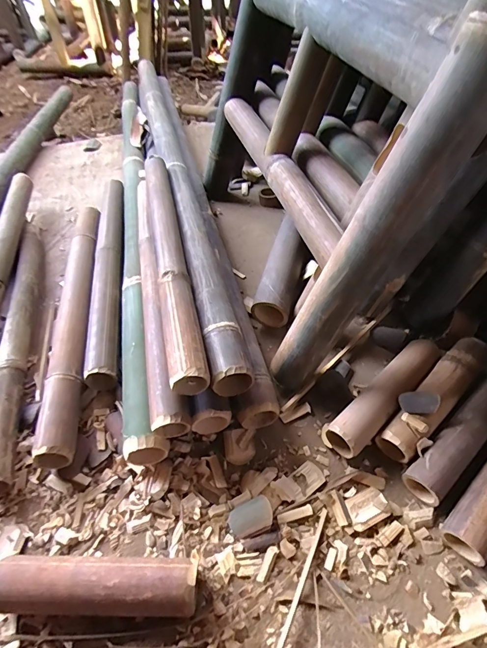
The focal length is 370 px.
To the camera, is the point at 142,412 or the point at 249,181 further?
the point at 249,181

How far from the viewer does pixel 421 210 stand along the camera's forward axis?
39.5 cm

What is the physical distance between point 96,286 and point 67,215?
390 millimetres

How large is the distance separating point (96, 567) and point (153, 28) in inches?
97.23

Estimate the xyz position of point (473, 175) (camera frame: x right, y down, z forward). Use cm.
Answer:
(32.9, -21.3, 52.3)

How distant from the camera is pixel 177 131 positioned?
115.0 cm

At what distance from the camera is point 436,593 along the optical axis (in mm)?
446

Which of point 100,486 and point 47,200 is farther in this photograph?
point 47,200

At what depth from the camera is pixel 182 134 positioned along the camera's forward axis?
1173 millimetres

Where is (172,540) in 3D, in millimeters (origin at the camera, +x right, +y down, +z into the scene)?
(-97, 295, 498)

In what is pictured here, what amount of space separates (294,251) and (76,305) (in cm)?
44.7

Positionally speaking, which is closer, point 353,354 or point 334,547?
point 334,547

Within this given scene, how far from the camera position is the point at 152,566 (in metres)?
0.437

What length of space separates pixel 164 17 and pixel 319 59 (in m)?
2.061

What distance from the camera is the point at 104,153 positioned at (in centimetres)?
124.8

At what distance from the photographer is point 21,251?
2.684 ft

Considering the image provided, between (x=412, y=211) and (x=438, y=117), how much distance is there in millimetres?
89

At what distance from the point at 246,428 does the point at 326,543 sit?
18.9 centimetres

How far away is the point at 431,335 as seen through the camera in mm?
694

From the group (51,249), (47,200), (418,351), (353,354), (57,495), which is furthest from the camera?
(47,200)

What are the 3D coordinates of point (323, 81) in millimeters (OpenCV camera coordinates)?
(134, -410, 617)

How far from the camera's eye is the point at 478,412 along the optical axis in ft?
1.773

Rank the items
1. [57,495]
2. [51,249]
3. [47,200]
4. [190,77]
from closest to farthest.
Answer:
[57,495], [51,249], [47,200], [190,77]
